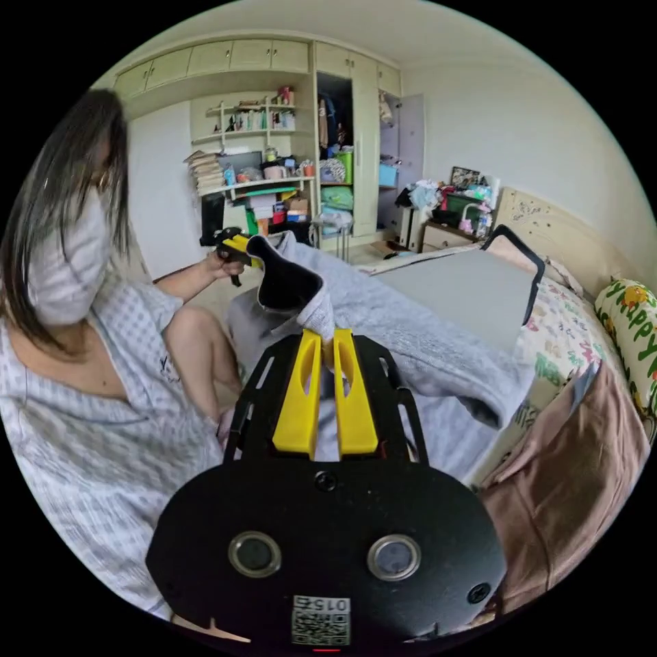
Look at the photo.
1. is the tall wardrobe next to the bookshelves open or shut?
It's partly open, with the things stored inside visible.
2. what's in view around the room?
A masked person with a second gripper, grey and brown clothing, a bed with a grey board on it, a patterned bolster, shelves of books, a cluttered desk and wardrobes.
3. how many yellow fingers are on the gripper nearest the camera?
Two
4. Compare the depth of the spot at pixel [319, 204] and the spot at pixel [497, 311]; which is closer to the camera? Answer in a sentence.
I'd say the spot at pixel [497, 311].
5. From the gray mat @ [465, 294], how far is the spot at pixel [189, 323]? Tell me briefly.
Looks like 78.2 centimetres.
